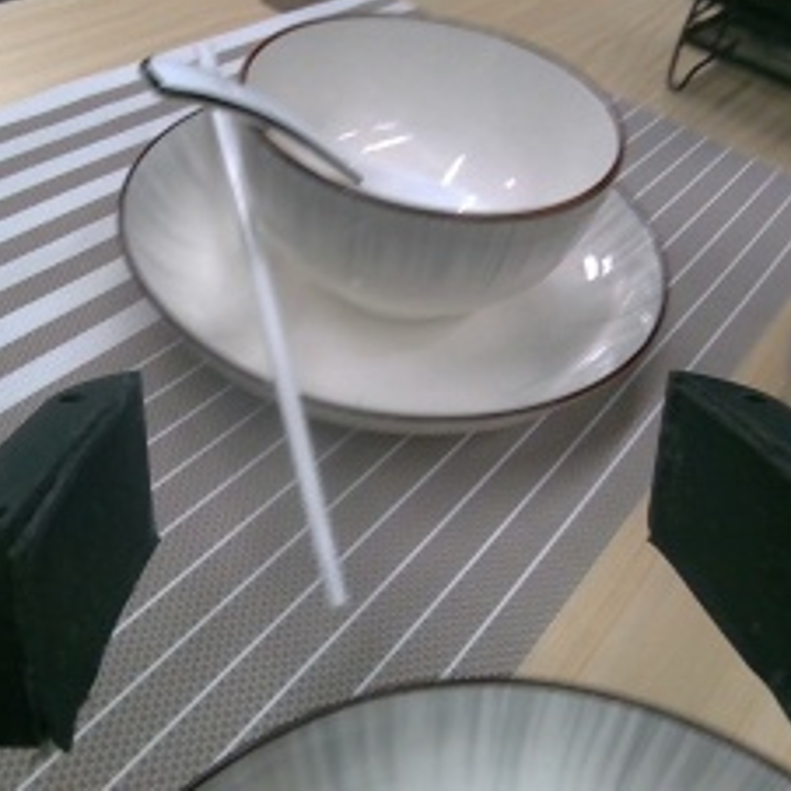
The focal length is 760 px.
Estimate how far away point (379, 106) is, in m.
0.267
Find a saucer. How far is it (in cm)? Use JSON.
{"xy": [470, 372], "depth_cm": 24.2}
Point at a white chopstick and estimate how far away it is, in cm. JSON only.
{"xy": [281, 379], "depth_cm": 19.1}
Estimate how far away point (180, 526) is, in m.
0.202
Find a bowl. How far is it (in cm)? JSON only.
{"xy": [474, 131], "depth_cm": 26.3}
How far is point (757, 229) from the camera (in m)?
0.335
